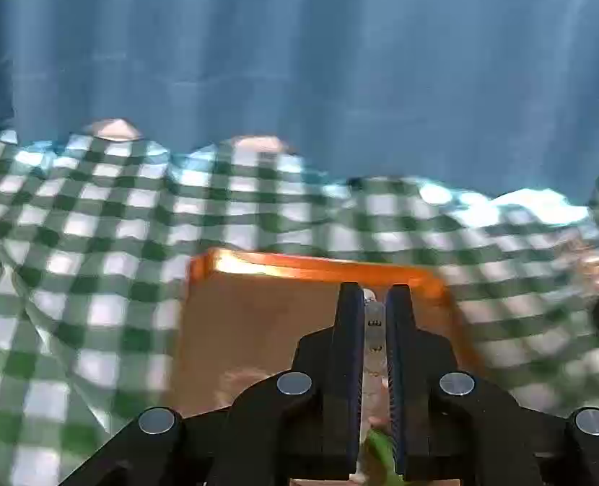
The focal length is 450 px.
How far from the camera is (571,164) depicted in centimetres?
57.1

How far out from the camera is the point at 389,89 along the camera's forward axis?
1.593 feet

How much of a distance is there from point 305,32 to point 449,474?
20.46 inches

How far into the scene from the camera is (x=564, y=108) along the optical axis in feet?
1.71

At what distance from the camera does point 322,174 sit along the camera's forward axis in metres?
0.60

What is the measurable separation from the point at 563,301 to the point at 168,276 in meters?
0.42

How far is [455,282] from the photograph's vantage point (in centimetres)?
45.8

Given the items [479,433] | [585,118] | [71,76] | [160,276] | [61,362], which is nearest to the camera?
[479,433]

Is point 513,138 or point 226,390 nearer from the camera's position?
point 226,390

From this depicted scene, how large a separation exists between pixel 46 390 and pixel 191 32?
0.39m

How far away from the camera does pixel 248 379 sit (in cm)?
32.6

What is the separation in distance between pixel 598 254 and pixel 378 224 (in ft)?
1.12

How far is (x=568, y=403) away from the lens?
1.045ft

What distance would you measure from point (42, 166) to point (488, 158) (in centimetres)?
58.3

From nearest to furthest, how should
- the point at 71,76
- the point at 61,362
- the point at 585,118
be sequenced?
the point at 61,362, the point at 71,76, the point at 585,118

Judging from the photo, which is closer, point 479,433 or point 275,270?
point 479,433

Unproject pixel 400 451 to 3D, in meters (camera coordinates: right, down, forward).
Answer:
(0.016, 0.038, 0.072)

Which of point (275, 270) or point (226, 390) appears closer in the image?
point (226, 390)

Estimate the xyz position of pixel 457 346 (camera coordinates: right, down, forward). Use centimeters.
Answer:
(14.2, 9.9, 38.3)

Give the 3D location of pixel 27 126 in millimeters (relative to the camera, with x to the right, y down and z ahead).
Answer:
(-354, -130, 476)

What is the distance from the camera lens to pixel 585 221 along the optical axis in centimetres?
59.8

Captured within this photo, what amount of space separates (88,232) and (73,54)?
227mm

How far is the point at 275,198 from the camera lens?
53.3cm
